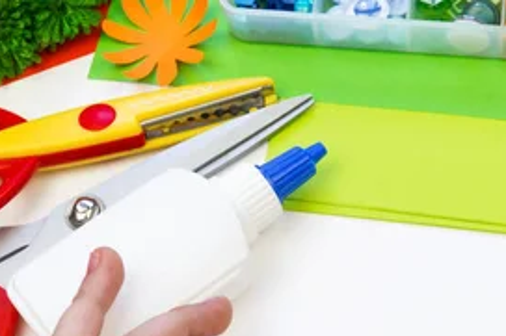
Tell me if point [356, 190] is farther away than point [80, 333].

yes

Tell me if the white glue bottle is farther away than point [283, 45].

no

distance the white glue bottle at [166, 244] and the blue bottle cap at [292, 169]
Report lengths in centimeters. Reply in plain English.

The real-world distance between the white glue bottle at [166, 244] and the blue bottle cap at [292, 169] is approximately 5.5cm.

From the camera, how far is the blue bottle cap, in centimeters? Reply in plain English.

The distance from the camera to the blue bottle cap is 53.0cm.

